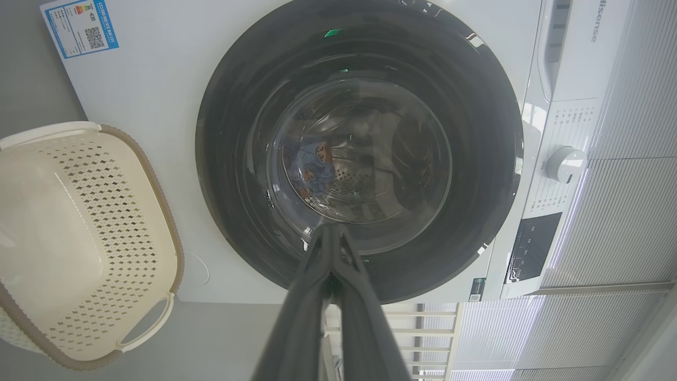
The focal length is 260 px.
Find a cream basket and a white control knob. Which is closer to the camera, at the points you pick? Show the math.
Cream basket: at (92, 255), depth ~ 41.0 cm
White control knob: at (567, 163), depth ~ 35.7 cm
Compare the depths: 35.7 < 41.0
Answer: white control knob
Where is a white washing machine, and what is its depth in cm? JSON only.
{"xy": [442, 97], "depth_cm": 33.2}
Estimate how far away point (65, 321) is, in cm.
33.4
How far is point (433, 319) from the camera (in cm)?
133.3
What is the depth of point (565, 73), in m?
0.322
